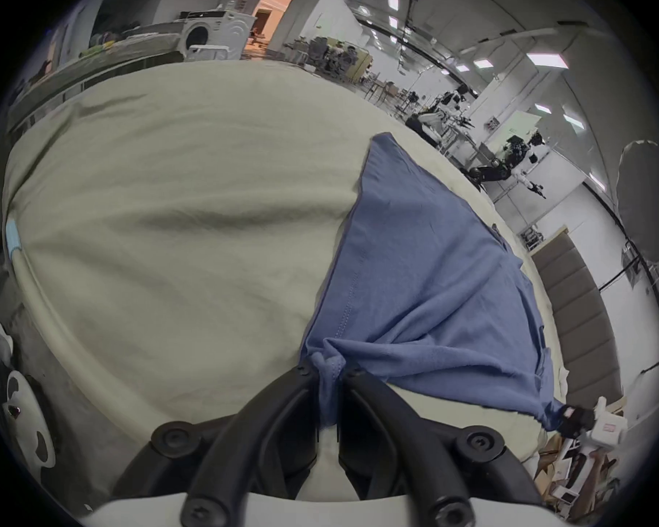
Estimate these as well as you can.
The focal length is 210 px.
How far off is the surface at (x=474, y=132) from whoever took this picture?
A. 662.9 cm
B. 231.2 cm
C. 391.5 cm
C

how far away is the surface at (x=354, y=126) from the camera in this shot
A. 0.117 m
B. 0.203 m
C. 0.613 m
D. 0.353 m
D

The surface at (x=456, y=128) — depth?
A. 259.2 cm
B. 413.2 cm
A

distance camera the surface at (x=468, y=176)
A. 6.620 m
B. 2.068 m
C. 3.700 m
B

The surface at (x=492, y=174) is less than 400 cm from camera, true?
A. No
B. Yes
B

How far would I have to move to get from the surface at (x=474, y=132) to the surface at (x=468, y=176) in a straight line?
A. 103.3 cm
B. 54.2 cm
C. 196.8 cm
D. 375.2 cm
D

